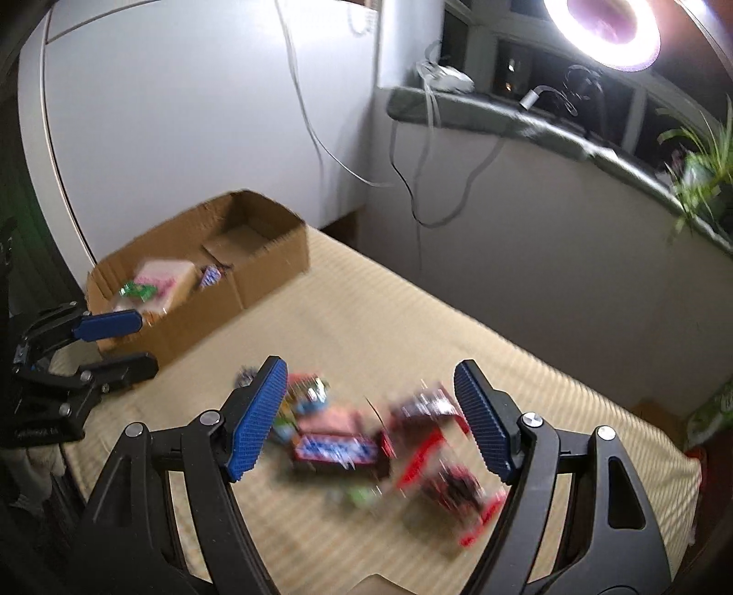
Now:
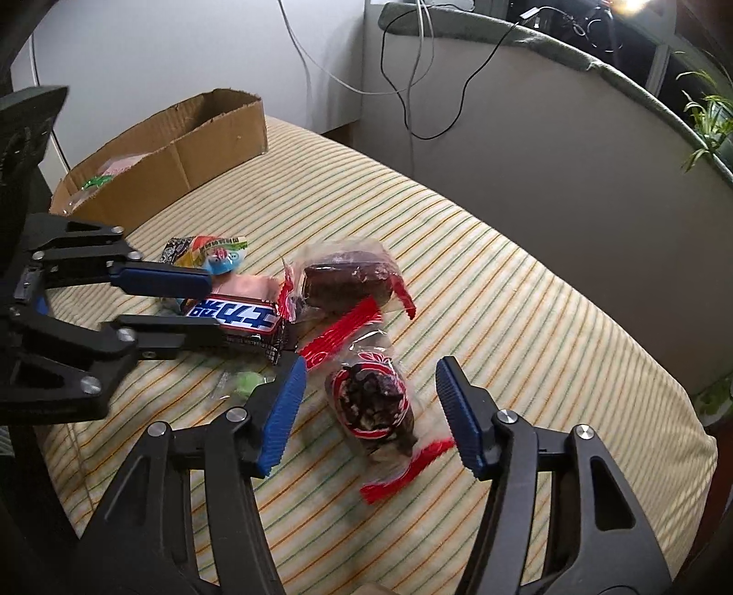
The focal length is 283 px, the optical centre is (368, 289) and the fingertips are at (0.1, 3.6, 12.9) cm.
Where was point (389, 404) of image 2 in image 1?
[458, 480]
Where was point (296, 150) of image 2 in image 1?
[337, 271]
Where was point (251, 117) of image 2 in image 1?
[298, 243]
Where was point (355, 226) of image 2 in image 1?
[409, 360]
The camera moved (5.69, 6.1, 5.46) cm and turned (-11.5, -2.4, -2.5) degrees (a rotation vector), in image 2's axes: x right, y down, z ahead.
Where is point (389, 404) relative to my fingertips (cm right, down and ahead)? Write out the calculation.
Same point in image 1: (458, 480)
Lens distortion: too large to triangulate
Estimated depth ≈ 10.7 cm
Right of the camera ≈ 0.8 cm
Down from the camera ≈ 4.6 cm
Offset = (right, down, depth) - fingertips = (0.8, 4.6, 10.7) - (0.1, 3.6, 12.9) = (0.7, 1.0, -2.2) cm
Between the fingers? yes
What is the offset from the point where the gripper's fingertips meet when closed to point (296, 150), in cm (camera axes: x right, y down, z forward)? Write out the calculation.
Same point in image 1: (337, 271)
Lens distortion: too large to triangulate
Estimated depth ≈ 27.2 cm
Right of the camera ≈ -7.8 cm
Down from the camera ≈ -15.0 cm
Offset = (right, down, depth) - fingertips = (-7.8, -15.0, 27.2) - (0.1, 3.6, 12.9) = (-7.9, -18.6, 14.3) cm
Between the fingers? no
